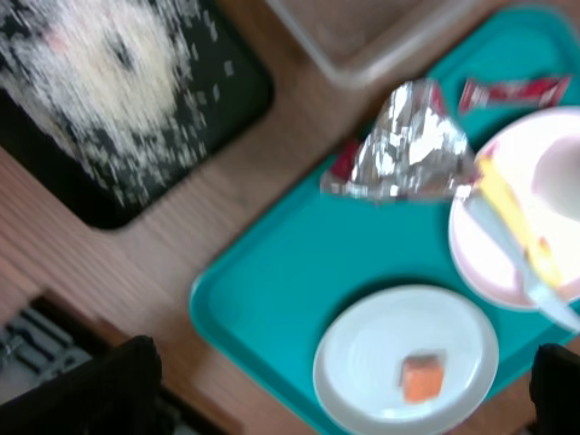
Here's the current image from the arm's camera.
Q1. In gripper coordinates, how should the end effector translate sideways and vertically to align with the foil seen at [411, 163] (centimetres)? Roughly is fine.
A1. Shift 5 centimetres right and 3 centimetres down.

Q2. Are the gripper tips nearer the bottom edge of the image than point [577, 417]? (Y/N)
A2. N.

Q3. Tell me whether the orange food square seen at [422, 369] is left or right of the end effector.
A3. Going by the photo, right.

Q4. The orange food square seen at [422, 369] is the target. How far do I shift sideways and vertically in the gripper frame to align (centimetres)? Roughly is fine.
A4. It's 7 centimetres right and 23 centimetres down.

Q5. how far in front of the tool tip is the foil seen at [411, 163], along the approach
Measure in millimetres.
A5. The foil seen at [411, 163]: 231 millimetres.

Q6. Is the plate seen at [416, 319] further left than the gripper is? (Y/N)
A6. N

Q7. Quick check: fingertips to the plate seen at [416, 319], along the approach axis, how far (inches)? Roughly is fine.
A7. Something like 9 inches.

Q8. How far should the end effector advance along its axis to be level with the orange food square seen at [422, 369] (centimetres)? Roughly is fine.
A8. Approx. 21 centimetres.

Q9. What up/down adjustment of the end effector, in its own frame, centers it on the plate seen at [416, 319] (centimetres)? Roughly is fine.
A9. You'd move 19 centimetres down.

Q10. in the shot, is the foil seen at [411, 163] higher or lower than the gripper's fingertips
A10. The foil seen at [411, 163] is higher in the shot.

